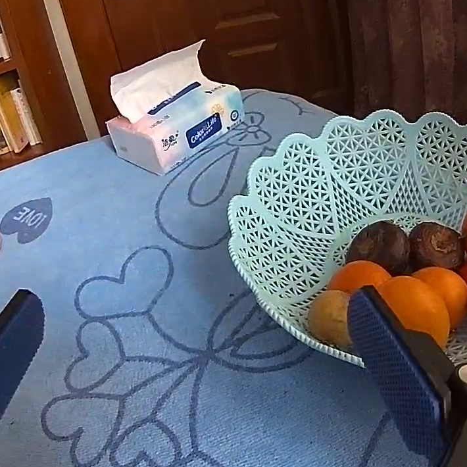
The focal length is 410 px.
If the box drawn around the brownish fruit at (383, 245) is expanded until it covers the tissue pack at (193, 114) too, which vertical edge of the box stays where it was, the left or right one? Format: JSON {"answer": "right"}
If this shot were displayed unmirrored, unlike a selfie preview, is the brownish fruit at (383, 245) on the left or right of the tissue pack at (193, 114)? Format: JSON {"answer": "right"}
